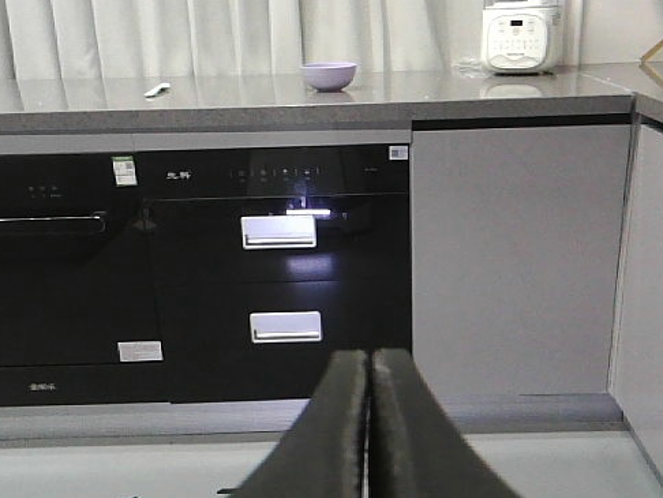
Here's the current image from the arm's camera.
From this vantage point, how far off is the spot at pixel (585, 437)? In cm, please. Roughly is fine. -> Approx. 159cm.
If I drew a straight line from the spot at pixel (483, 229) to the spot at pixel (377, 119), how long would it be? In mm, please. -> Approx. 339mm.
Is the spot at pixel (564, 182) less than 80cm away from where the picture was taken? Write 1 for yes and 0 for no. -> 0
